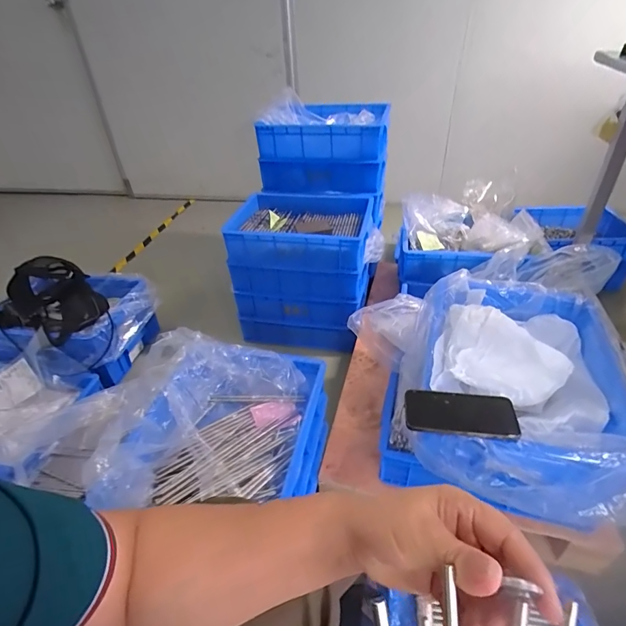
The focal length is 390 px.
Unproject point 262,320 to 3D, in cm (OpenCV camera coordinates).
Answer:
(-16.4, 2.6, 127.6)

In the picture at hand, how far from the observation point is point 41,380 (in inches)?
43.70

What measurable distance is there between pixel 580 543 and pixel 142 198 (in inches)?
109.82

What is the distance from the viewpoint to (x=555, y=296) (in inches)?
31.94

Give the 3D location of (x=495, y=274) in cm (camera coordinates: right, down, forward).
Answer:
(48.5, -10.3, 103.9)

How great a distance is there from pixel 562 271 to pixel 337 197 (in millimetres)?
659

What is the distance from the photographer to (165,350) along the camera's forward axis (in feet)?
2.789

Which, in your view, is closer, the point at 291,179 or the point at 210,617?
the point at 210,617

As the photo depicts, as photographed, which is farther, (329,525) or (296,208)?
(296,208)

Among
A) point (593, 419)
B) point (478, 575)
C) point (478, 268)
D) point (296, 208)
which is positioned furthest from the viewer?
point (296, 208)

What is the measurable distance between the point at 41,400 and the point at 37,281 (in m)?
0.432

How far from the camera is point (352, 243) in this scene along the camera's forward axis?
1.030 metres

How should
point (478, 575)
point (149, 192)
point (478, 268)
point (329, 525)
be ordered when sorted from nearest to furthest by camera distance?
point (478, 575) < point (329, 525) < point (478, 268) < point (149, 192)

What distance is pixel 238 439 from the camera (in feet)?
2.495

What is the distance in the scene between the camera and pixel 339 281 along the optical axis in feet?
3.620

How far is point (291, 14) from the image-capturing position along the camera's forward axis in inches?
60.24

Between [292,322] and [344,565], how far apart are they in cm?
96.2

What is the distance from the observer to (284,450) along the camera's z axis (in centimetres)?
73.2

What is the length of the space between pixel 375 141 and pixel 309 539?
1070 mm

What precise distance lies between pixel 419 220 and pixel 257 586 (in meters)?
1.091

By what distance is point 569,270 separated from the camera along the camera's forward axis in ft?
3.300

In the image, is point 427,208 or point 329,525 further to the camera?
point 427,208

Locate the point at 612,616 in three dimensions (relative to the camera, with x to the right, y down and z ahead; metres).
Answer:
(0.578, 0.586, 0.751)
